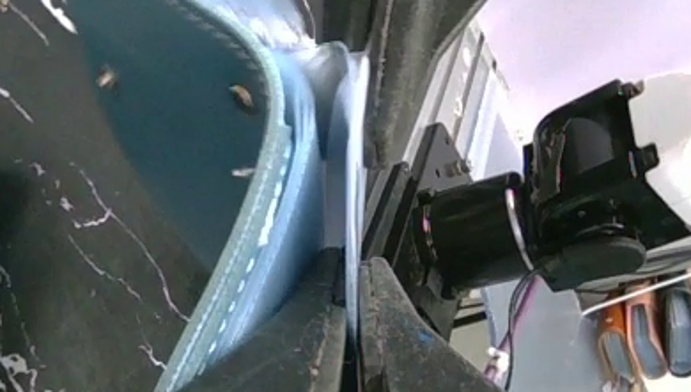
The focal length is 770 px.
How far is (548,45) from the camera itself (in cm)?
67.9

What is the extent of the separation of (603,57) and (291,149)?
61.5cm

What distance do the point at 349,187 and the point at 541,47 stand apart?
0.60 m

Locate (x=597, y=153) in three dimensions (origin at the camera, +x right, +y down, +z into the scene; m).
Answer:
(0.129, -0.022, 0.388)

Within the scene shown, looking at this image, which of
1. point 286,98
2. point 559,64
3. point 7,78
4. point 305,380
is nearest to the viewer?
point 305,380

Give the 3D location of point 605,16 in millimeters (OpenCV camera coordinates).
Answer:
(223, -154, 647)

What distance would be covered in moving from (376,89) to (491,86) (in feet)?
1.85

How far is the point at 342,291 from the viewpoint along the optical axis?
121mm

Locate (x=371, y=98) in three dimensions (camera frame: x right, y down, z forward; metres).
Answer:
(0.005, -0.017, 0.136)

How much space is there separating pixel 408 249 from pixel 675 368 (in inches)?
16.64

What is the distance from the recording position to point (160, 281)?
26.6 centimetres

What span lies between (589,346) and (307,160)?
27.29 inches

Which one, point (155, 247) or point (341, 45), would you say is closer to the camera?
point (341, 45)

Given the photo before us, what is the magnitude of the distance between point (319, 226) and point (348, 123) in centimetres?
1.8

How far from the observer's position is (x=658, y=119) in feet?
1.22

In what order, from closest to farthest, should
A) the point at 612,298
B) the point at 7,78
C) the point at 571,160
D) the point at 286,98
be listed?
the point at 286,98 < the point at 7,78 < the point at 571,160 < the point at 612,298

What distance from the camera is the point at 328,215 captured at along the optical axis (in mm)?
128

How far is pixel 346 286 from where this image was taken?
118mm

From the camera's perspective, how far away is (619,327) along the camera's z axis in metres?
0.75

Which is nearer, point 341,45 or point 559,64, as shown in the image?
point 341,45

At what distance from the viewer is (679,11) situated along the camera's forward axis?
2.054 ft

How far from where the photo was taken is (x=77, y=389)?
0.23 meters

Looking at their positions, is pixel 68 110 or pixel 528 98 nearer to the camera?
pixel 68 110
